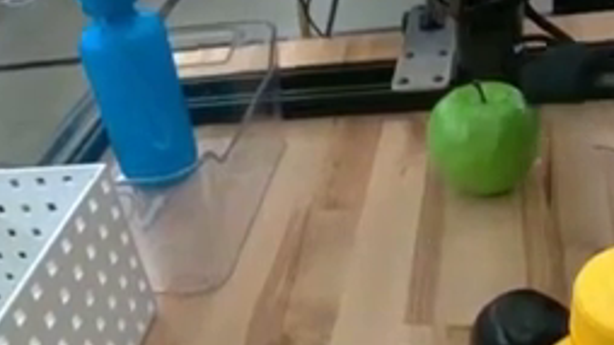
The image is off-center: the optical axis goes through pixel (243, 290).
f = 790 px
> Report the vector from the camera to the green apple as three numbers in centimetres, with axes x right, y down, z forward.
(16.8, -12.1, 55.0)
